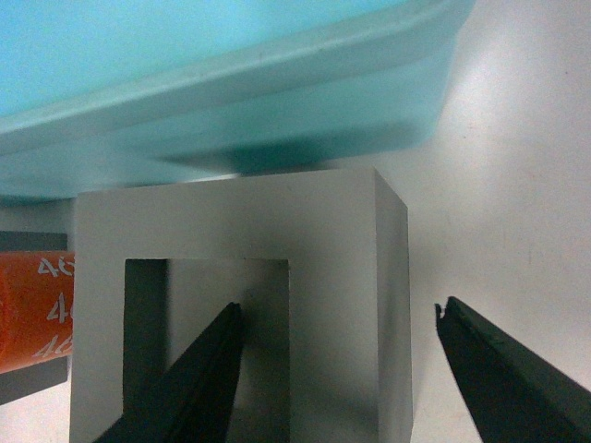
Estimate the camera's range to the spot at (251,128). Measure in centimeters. About 11 centimeters.
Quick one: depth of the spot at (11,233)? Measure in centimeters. About 21 centimeters.
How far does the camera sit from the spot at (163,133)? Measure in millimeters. About 110 millimeters.
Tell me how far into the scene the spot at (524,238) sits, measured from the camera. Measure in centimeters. About 14 centimeters.
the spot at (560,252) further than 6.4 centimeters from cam Yes.
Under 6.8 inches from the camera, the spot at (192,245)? Yes.
